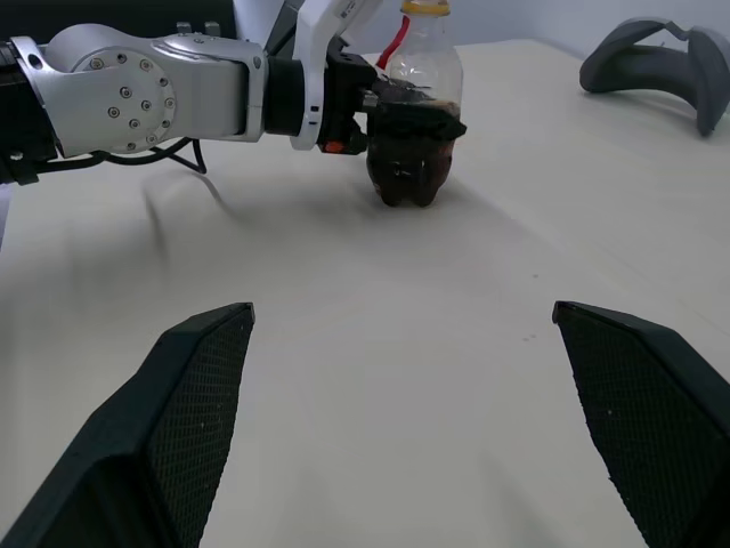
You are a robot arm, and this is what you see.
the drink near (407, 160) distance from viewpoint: 33.1 centimeters.
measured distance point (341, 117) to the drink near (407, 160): 5.8 centimeters.
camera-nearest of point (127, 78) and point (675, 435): Point (675, 435).
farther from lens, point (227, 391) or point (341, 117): Point (341, 117).
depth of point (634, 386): 7.5 centimeters.
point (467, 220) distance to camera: 35.2 centimeters.
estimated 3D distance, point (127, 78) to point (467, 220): 24.6 centimeters.
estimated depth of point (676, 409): 6.5 centimeters.
